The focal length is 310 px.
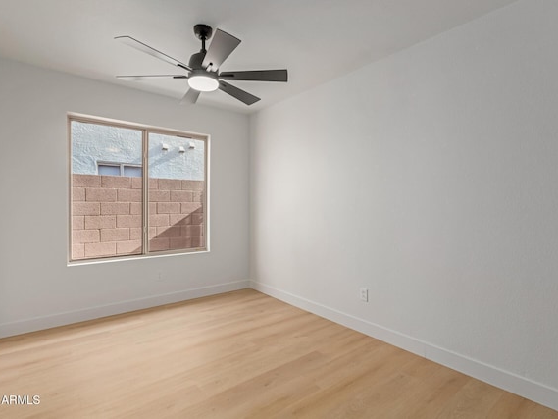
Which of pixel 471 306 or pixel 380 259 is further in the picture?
pixel 380 259

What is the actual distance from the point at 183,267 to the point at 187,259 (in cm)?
11

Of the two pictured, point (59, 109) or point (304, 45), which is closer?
point (304, 45)

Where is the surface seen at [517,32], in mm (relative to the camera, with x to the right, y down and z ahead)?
(1550, -1147, 1984)

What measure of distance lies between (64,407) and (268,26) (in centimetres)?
286

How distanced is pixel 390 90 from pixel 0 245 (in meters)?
3.81

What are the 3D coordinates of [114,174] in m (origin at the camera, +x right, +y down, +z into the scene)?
(-1.89, -0.41, 3.60)

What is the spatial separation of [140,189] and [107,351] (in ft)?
6.15

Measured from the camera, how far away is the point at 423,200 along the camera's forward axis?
8.20 feet

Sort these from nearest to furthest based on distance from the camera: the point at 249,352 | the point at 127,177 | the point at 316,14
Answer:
the point at 316,14 → the point at 249,352 → the point at 127,177

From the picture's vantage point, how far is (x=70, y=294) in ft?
10.6

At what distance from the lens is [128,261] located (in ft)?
11.8

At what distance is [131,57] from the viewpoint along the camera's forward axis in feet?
9.17

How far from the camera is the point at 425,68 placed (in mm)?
2481

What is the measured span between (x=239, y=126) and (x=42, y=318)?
319 centimetres

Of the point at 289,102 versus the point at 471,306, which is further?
the point at 289,102

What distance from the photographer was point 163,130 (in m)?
3.92

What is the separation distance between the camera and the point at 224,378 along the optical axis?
2195 millimetres

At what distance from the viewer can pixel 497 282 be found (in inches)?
82.0

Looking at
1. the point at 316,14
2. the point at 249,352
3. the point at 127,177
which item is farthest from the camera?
the point at 127,177

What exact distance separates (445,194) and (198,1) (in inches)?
87.5

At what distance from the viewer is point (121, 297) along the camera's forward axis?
3.52 meters

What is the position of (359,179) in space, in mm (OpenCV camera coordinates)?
(784, -295, 2996)
